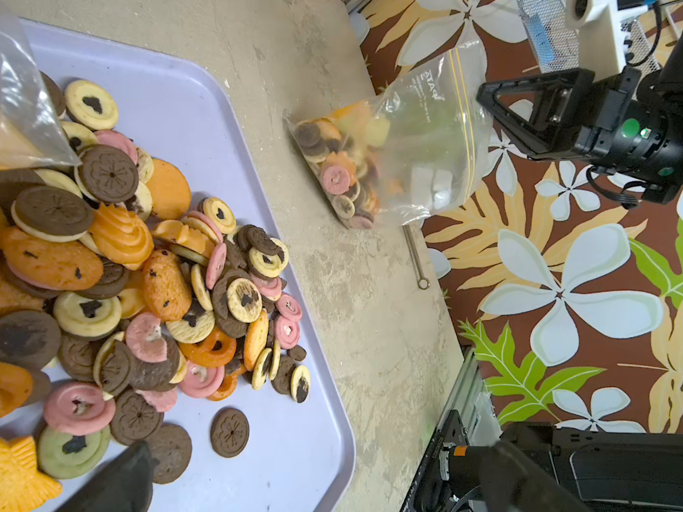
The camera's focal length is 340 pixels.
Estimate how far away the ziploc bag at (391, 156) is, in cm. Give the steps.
Physical size ≈ 18.0 cm
Endpoints: (323, 188), (486, 113)
Size in pixels = √((486 − 323)² + (188 − 113)²) = 179 px
Distance = focal length × physical size ÷ size in pixels = 340 × 18.0 ÷ 179 = 34.2 cm
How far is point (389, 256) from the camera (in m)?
0.531
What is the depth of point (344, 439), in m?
0.337
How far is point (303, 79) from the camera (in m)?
0.461
